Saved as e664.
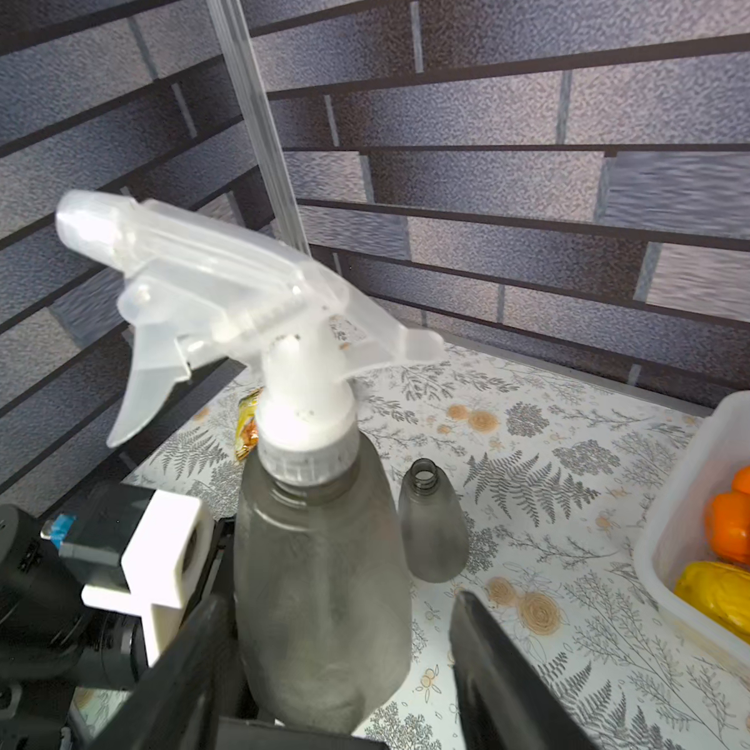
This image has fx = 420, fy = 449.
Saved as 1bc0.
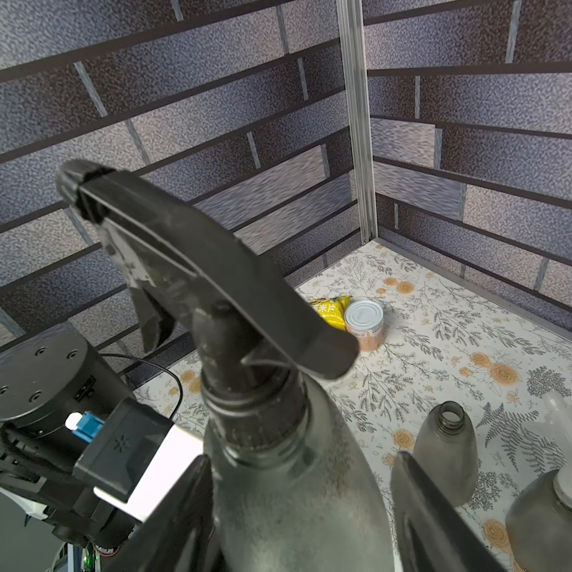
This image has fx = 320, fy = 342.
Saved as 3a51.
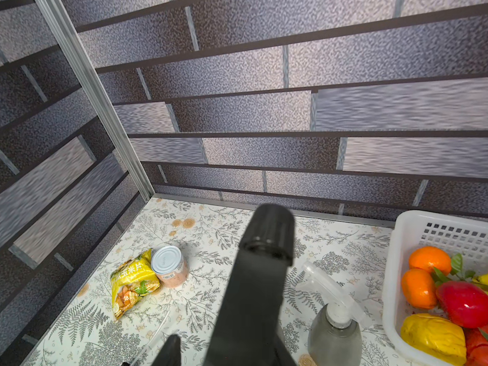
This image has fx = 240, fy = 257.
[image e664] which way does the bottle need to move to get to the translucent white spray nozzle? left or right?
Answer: Left.
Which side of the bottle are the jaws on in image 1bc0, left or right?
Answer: Left.
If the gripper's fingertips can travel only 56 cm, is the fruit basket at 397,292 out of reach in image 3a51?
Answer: Nope.
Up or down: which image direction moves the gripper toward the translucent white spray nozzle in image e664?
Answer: Up.
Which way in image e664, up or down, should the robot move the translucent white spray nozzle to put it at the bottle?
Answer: Down.
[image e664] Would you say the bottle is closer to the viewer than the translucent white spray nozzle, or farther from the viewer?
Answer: Farther.
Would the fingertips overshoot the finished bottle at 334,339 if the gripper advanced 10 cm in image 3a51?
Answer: Nope.
